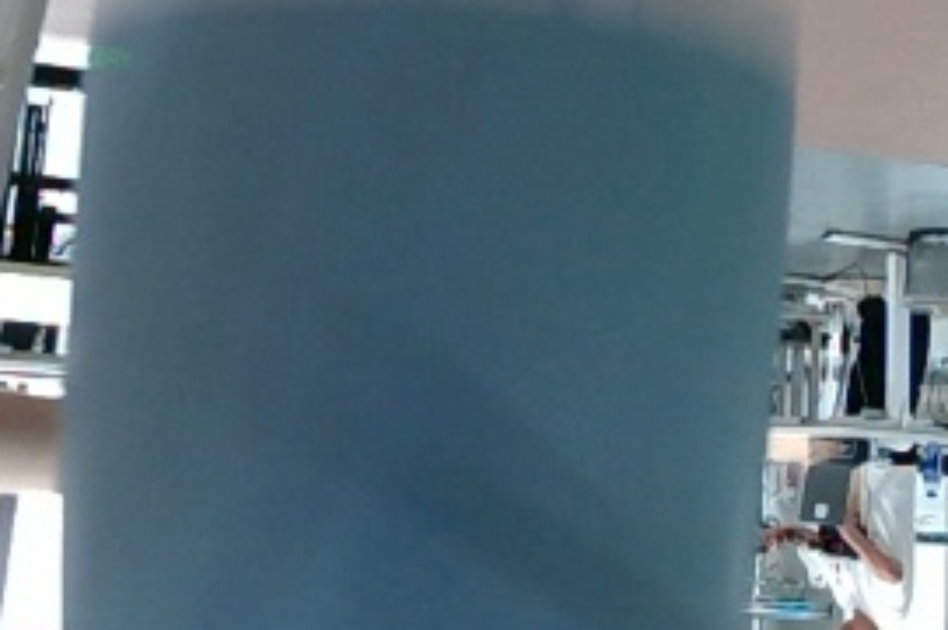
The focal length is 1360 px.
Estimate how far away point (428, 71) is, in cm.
10.5
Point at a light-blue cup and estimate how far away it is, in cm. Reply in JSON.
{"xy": [418, 467], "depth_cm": 10.6}
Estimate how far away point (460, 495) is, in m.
0.11
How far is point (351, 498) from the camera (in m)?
0.10
